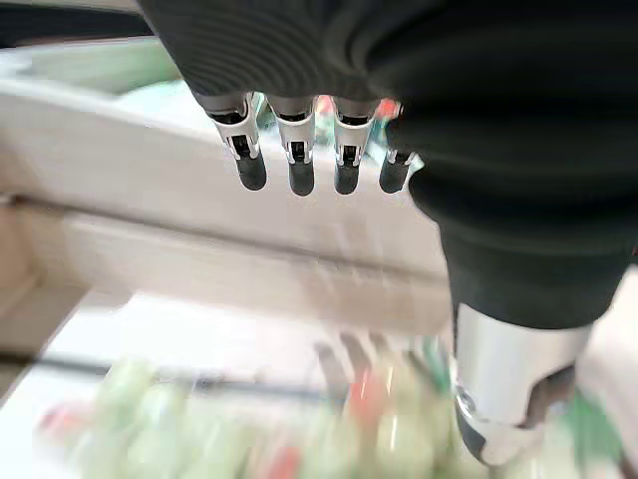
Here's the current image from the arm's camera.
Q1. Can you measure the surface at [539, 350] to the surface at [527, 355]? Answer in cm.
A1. 0.3 cm

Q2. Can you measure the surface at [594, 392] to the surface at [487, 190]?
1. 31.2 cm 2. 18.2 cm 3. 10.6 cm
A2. 2

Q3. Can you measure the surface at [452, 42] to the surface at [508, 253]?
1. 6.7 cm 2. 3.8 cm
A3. 2

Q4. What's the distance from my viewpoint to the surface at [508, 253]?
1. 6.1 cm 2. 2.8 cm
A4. 1

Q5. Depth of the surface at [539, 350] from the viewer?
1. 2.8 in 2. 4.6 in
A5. 1

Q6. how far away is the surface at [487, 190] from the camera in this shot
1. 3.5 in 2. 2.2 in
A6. 2

